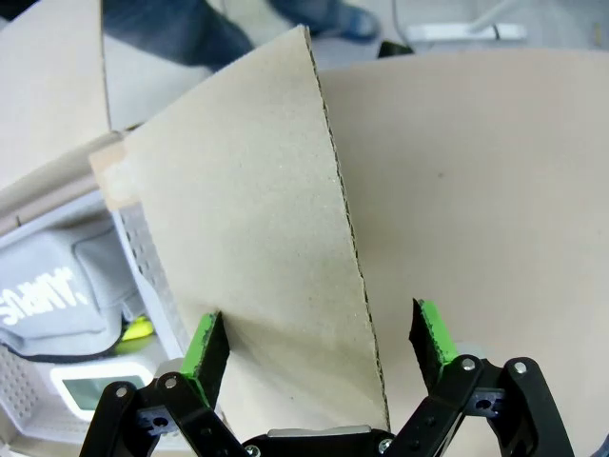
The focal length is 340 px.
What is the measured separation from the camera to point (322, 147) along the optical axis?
9.4 cm

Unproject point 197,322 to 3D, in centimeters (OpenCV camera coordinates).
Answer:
(-5.0, 4.1, 15.3)

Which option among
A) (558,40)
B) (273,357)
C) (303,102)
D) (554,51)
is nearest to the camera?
(303,102)

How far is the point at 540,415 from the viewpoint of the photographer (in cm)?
6.6

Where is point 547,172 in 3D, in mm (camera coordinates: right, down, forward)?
(207, -53, 242)

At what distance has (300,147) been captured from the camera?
9.8 cm

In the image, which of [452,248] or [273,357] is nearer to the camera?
[273,357]

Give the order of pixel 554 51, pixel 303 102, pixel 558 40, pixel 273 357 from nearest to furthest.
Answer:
pixel 303 102
pixel 273 357
pixel 554 51
pixel 558 40

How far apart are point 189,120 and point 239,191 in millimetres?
34

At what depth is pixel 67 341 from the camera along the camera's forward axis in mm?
294

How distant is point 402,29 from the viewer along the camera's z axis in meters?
1.06

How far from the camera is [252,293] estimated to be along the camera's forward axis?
0.13 m

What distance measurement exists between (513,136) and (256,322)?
244mm

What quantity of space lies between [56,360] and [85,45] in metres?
0.34

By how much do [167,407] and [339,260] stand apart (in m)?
0.07

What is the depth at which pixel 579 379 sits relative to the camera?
293 mm

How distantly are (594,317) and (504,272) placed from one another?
0.15 metres

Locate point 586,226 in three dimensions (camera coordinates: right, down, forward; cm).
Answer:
(26.6, -0.9, 24.9)

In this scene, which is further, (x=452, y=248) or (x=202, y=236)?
(x=452, y=248)

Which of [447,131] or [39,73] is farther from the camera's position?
[447,131]

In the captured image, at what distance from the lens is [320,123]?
92 millimetres

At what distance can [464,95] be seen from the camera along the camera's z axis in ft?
0.77

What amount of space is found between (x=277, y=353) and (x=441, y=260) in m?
0.18
